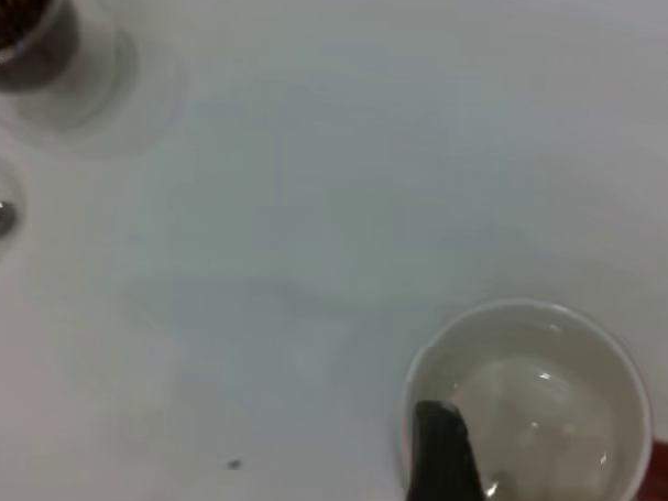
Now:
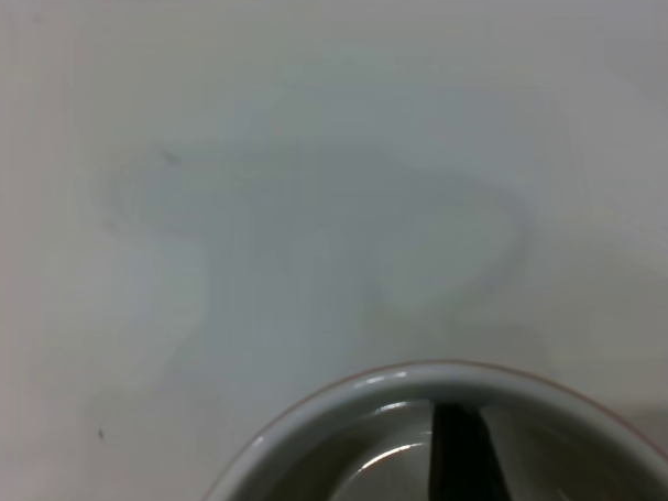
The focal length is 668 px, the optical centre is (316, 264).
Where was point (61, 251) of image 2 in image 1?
[76, 292]
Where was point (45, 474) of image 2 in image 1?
[83, 407]
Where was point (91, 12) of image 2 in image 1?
[76, 161]
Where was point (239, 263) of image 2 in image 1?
[171, 280]
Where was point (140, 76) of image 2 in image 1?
[108, 192]
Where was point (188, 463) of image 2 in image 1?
[157, 384]
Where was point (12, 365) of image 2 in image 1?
[57, 356]
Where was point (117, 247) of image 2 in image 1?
[106, 284]
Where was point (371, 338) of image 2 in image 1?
[241, 304]
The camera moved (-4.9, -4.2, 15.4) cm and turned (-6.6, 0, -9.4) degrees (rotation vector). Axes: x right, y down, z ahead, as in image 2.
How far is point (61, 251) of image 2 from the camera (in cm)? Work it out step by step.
In image 1: (76, 292)
Lens distortion: small
With the camera's turn undone = (76, 292) rotated by (6.6, 0, 9.4) degrees = (80, 175)
Shift in y = 175 - 251 = -76 px
Pixels from centre = 175 - 264 = -89 px
Depth = (focal length × move down - pixels from centre × move ahead) / shift = (668 × (-4.2) - (-89) × 15.4) / (-76) = (-2805.6 - (-1370.6)) / (-76) = -1435 / (-76) = 18.9 cm
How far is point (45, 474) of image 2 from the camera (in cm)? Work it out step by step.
In image 1: (83, 407)
Lens distortion: small
With the camera's turn undone = (83, 407) rotated by (6.6, 0, 9.4) degrees = (73, 289)
Shift in y = 289 - 474 = -185 px
Pixels from centre = 289 - 264 = 25 px
Depth = (focal length × move down - pixels from centre × move ahead) / shift = (668 × (-4.2) - 25 × 15.4) / (-185) = (-2805.6 - 385) / (-185) = -3190.6 / (-185) = 17.2 cm
